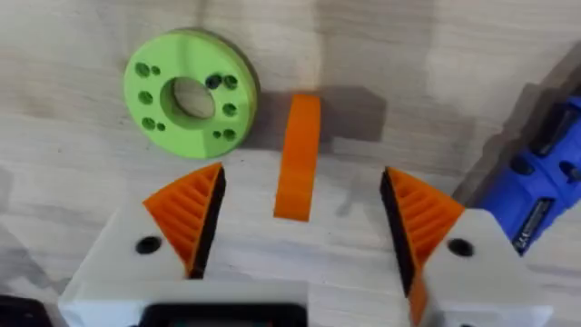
Q: Across, is the green disc bigger than 20 centimetres? (yes/no)
A: no
Q: How far away does the green disc sit from the point where this was shot? Tell me briefly.
A: It's roughly 20.6 centimetres from the lens.
